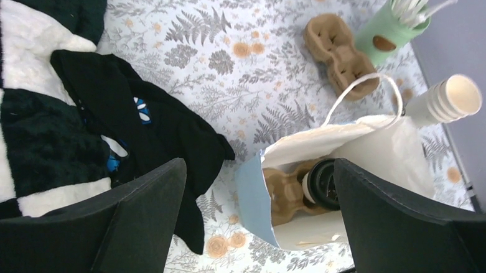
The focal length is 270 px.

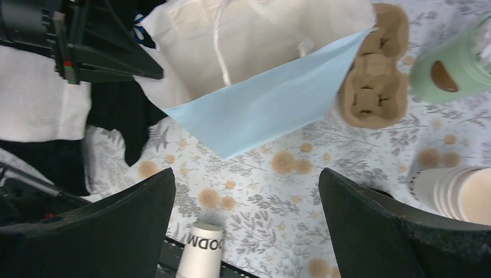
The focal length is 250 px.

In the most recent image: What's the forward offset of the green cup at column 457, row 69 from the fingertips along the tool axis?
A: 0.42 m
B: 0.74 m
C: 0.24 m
C: 0.24 m
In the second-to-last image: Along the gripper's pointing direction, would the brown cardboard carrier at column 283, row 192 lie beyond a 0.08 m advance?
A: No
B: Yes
B: Yes
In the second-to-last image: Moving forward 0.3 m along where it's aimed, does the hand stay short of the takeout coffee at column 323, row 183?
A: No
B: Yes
A: No
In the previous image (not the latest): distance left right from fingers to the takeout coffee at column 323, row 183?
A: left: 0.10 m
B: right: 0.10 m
B: right: 0.10 m
